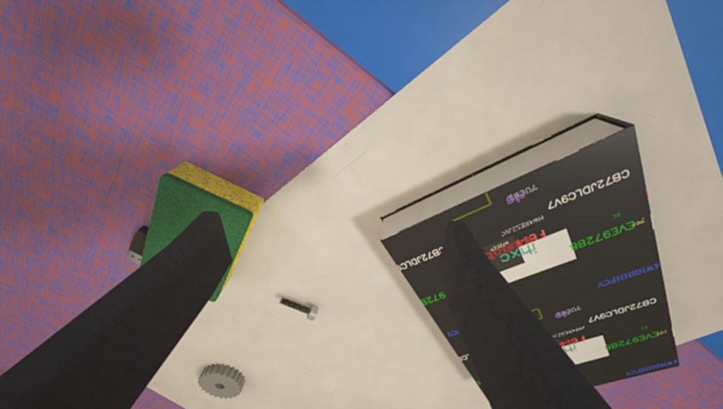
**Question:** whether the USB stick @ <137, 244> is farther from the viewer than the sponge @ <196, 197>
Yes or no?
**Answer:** Yes.

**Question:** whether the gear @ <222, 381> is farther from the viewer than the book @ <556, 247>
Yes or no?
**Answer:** Yes.

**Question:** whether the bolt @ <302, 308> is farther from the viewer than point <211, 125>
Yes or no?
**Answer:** Yes.

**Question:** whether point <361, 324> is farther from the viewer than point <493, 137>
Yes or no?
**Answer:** Yes.

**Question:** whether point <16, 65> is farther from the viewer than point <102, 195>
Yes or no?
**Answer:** No.

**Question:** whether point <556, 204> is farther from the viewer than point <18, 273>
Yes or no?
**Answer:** No.

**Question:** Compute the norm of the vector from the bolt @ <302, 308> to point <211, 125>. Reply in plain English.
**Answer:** The bolt @ <302, 308> and point <211, 125> sit about 15.1 centimeters from each other.

